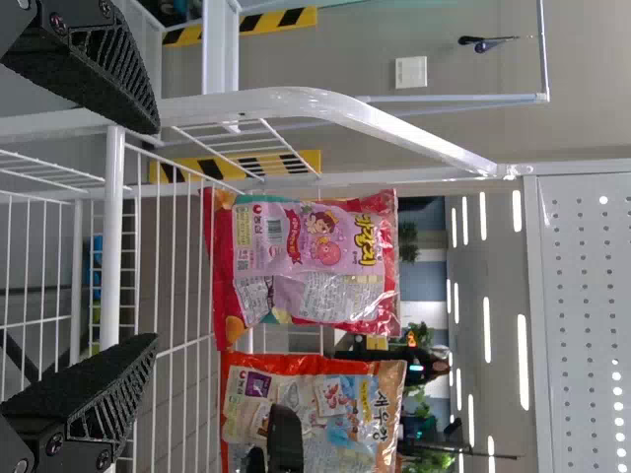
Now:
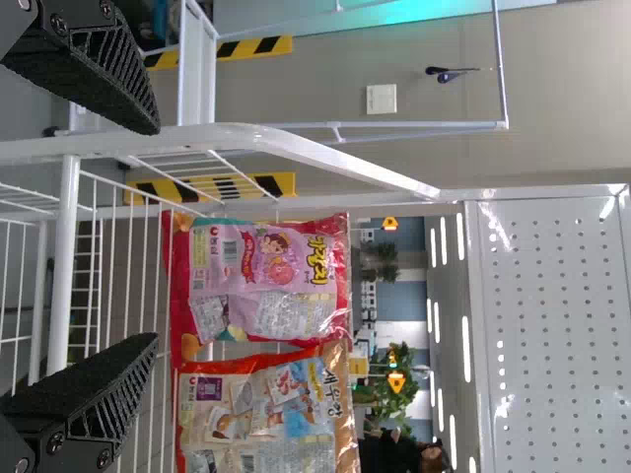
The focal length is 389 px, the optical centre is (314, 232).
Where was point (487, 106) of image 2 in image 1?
[526, 77]
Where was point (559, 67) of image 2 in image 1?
[607, 32]
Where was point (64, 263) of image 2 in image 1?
[111, 243]
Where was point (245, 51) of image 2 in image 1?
[269, 24]
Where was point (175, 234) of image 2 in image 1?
[216, 212]
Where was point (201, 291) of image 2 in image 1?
[246, 271]
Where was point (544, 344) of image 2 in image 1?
[611, 330]
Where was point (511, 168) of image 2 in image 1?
[549, 144]
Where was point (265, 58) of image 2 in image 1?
[289, 31]
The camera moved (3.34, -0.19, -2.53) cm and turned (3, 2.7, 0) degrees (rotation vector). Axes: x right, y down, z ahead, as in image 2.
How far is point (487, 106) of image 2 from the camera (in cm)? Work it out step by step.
Same point in image 1: (526, 77)
Lens distortion: small
Without the rotation = (526, 77) rotated by (-3, -2.7, 0) degrees = (499, 103)
Shift in x = 499 - 487 = 12 px
Pixels from centre = 499 - 314 = 185 px
Depth = (focal length · move right - pixels from centre · move ahead) / shift = (389 · 3.34 - 185 · (-2.53)) / 12 = (1299.26 - (-468.05)) / 12 = 1767.31 / 12 = 147.3 cm
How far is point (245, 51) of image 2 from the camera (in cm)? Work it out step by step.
Same point in image 1: (269, 24)
Lens distortion: small
Without the rotation = (269, 24) rotated by (-3, -2.7, 0) degrees = (252, 48)
Shift in x = 252 - 245 = 7 px, too small to triangulate
Depth ≈ 168.9 cm
